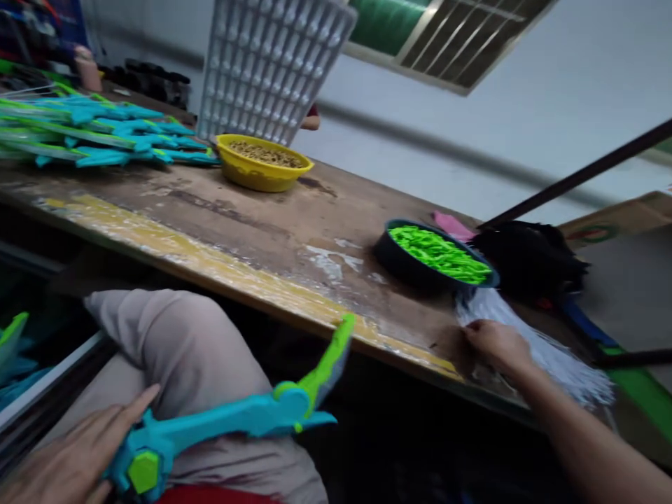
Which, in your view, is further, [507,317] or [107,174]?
[507,317]

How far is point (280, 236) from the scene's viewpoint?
1.679 feet

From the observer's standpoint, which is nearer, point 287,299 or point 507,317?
point 287,299

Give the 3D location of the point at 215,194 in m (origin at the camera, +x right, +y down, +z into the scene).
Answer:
(-0.320, -0.211, 0.529)

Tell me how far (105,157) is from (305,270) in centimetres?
54.6

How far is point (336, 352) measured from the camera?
13.86 inches

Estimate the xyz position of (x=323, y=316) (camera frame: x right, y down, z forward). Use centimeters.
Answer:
(-2.2, 14.9, 38.9)

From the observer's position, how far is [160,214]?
1.229ft

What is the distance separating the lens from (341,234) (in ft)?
2.16

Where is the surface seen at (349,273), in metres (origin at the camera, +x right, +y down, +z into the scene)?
(0.026, 0.065, 0.525)

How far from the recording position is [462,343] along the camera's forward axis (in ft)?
1.70

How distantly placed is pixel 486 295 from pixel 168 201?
83.2 centimetres

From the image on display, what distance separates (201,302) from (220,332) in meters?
0.07

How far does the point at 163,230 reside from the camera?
34.6 cm

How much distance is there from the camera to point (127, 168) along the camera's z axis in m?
0.43

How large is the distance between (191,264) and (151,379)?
22.2 centimetres

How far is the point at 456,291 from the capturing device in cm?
68.0

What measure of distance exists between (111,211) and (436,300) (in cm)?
75.9

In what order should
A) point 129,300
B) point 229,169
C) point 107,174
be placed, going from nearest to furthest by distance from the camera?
point 129,300
point 107,174
point 229,169

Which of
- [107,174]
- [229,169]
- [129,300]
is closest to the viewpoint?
[129,300]

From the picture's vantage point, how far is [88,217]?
0.923ft

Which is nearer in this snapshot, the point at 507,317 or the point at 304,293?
the point at 304,293

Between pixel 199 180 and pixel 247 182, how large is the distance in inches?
5.53
